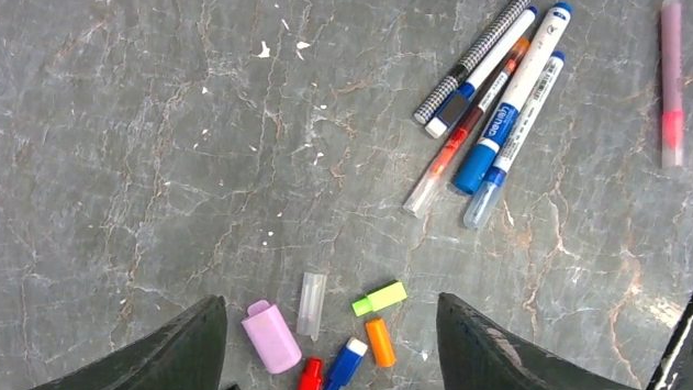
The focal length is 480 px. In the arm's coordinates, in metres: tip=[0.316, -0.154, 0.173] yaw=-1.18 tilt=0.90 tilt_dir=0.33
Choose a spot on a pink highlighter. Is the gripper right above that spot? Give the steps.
Pink highlighter: at (265, 325)
Spot straight below the gripper: (315, 277)
Error right in the image ≈ -0.031 m
Error up in the image ≈ -0.028 m
Image right, in the arm's axes = (cos(yaw), sin(yaw)) = (cos(-1.18), sin(-1.18)) = (0.381, -0.925)
Image up, in the arm's axes = (-sin(yaw), cos(yaw)) = (0.925, 0.381)
Move = error right * image right + error up * image up = -0.031 * (0.381, -0.925) + (-0.028) * (0.925, 0.381) = (-0.038, 0.018) m
Goal = tip + move = (0.316, -0.154) + (-0.038, 0.018) = (0.278, -0.136) m
Distance to move = sqrt((-0.038)^2 + 0.018^2) = 0.042 m
Lined up (within 0.02 m)? 0.042 >= 0.02, so no
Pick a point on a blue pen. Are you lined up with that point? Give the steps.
Blue pen: at (481, 205)
Spot straight below the gripper: (315, 277)
Error right in the image ≈ 0.112 m
Error up in the image ≈ 0.046 m
Image right, in the arm's axes = (cos(yaw), sin(yaw)) = (cos(-1.18), sin(-1.18)) = (0.381, -0.925)
Image up, in the arm's axes = (-sin(yaw), cos(yaw)) = (0.925, 0.381)
Move = error right * image right + error up * image up = 0.112 * (0.381, -0.925) + 0.046 * (0.925, 0.381) = (0.085, -0.086) m
Goal = tip + move = (0.316, -0.154) + (0.085, -0.086) = (0.401, -0.240) m
Distance to move = sqrt(0.085^2 + (-0.086)^2) = 0.121 m
Lined up (within 0.02 m)? 0.121 >= 0.02, so no
